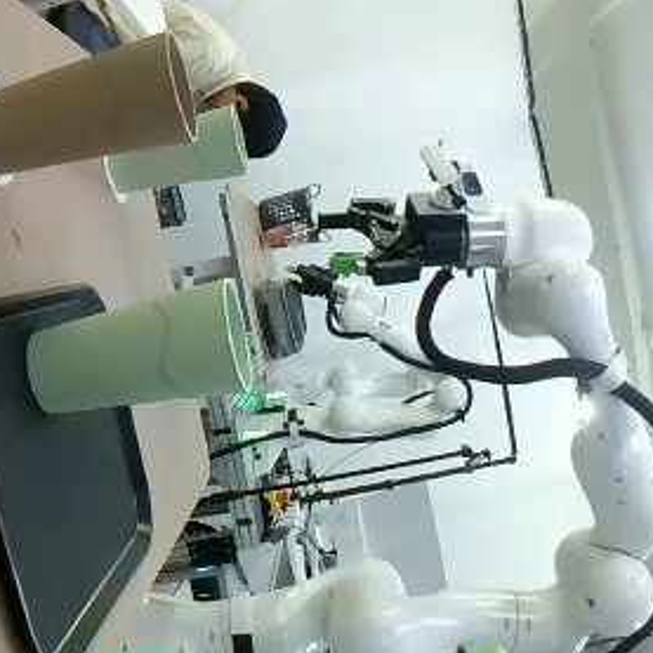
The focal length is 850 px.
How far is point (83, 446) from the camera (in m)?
0.713
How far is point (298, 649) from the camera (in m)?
1.086
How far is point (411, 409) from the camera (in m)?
2.555
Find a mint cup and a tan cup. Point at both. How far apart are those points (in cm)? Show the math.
Mint cup: pixel (180, 347), depth ≈ 59.9 cm
Tan cup: pixel (121, 100), depth ≈ 57.5 cm
Offset in the image plane ≈ 17.9 cm
Depth offset = 59.9 - 57.5 = 2.4 cm
Distance = √(offset in the image plane² + depth offset²) = √(17.9² + 2.4²) = 18.1 cm
